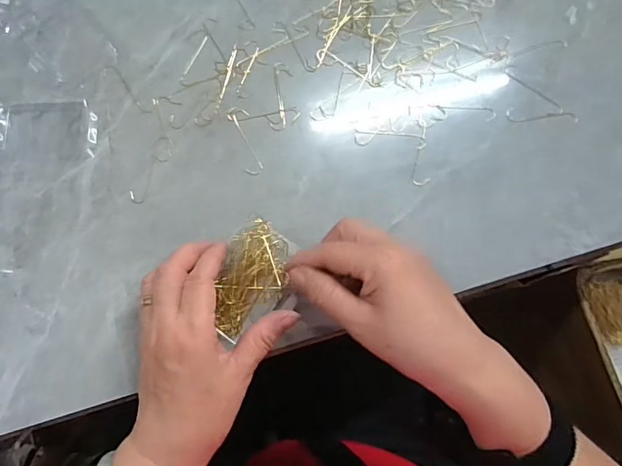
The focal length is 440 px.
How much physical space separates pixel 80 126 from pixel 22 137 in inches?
1.89

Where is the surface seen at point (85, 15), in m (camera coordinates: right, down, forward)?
(-0.215, -0.207, 0.382)

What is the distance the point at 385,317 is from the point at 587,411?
1.051 ft

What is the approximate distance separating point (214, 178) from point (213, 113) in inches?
2.42

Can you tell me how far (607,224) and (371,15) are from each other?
0.28m

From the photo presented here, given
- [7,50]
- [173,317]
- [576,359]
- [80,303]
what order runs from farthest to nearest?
[576,359]
[7,50]
[80,303]
[173,317]

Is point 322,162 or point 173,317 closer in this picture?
point 173,317

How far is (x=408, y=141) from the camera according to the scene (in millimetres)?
397

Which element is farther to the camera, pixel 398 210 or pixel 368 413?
pixel 368 413

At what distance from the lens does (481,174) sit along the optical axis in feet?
1.32

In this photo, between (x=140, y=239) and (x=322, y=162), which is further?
(x=322, y=162)

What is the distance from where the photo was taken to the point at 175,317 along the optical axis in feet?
0.89

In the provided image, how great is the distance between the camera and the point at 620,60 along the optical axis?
0.46m

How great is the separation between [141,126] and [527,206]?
0.34 m

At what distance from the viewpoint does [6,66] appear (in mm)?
356

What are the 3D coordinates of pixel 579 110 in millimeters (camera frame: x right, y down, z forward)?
(244, -115, 434)

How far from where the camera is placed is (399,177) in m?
0.39

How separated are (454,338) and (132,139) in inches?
11.26

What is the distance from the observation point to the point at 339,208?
0.37m

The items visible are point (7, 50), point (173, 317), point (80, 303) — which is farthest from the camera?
point (7, 50)

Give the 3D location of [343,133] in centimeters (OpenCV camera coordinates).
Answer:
(2.7, -8.8, 38.7)

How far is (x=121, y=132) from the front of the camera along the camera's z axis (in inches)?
14.10

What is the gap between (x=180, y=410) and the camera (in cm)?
26.4
